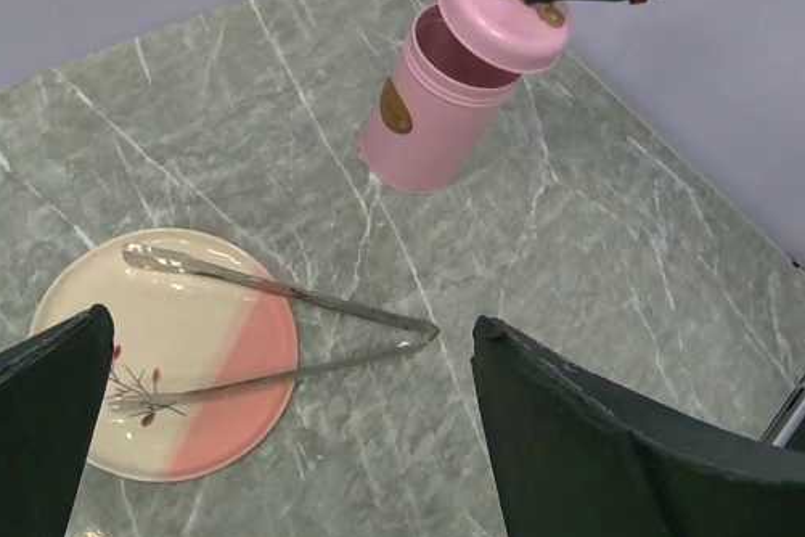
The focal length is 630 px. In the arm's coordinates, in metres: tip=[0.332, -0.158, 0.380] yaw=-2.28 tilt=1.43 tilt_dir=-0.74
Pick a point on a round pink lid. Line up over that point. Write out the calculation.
Round pink lid: at (498, 28)
Spot straight below the gripper: (201, 529)
Offset right in the picture ≈ 0.169 m
Offset up in the picture ≈ 0.316 m
Picture right, in the arm's axes = (cos(yaw), sin(yaw)) = (cos(-2.28), sin(-2.28)) = (-0.651, -0.759)
Picture up, in the arm's axes = (-sin(yaw), cos(yaw)) = (0.759, -0.651)
Move = offset right × picture right + offset up × picture up = 0.169 × (-0.651, -0.759) + 0.316 × (0.759, -0.651) = (0.130, -0.334) m
New position = tip + move = (0.332, -0.158) + (0.130, -0.334) = (0.462, -0.492) m
Length of the move = √(0.130² + (-0.334)²) = 0.358 m
Lined up to begin with (within 0.02 m)? 0.358 ≥ 0.02, so no
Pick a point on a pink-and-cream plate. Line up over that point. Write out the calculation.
Pink-and-cream plate: at (187, 330)
Spot straight below the gripper: (201, 529)
Offset right in the picture ≈ -0.027 m
Offset up in the picture ≈ 0.148 m
Picture right, in the arm's axes = (cos(yaw), sin(yaw)) = (cos(-2.28), sin(-2.28)) = (-0.651, -0.759)
Picture up, in the arm's axes = (-sin(yaw), cos(yaw)) = (0.759, -0.651)
Move = offset right × picture right + offset up × picture up = -0.027 × (-0.651, -0.759) + 0.148 × (0.759, -0.651) = (0.130, -0.076) m
New position = tip + move = (0.332, -0.158) + (0.130, -0.076) = (0.462, -0.234) m
Length of the move = √(0.130² + (-0.076)²) = 0.151 m
Lined up to begin with (within 0.02 m)? 0.151 ≥ 0.02, so no
